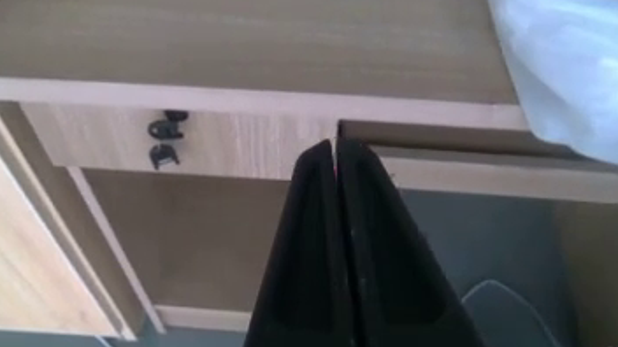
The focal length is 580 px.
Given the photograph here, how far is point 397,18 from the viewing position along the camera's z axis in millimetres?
496

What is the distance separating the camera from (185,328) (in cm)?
103.0

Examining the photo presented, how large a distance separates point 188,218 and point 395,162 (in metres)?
0.573

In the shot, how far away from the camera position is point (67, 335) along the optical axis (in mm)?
1016

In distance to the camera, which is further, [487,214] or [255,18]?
[487,214]

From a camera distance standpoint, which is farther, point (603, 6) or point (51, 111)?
point (51, 111)

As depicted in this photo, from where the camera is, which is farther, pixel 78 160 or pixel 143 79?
pixel 78 160

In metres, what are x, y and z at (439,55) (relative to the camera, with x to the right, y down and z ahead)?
(0.105, -0.096, 0.473)

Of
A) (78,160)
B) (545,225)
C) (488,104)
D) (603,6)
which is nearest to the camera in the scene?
(603,6)

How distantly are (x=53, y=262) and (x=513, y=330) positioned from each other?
79.8cm

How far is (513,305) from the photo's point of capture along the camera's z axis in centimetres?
108.3

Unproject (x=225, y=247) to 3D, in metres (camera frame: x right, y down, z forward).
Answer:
(-0.148, 0.131, 0.992)

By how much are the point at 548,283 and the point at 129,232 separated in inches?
31.13

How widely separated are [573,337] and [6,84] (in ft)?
3.315

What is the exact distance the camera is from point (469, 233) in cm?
116.8

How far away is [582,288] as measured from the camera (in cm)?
105.1

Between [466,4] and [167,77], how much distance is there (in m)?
0.267

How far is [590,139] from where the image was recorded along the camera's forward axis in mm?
393

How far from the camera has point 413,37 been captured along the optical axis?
19.07 inches

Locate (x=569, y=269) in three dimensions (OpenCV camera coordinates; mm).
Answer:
(493, 183, 1112)

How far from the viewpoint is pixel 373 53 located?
1.549ft

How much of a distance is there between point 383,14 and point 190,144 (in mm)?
203

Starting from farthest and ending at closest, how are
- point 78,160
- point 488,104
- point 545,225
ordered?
point 545,225 → point 78,160 → point 488,104
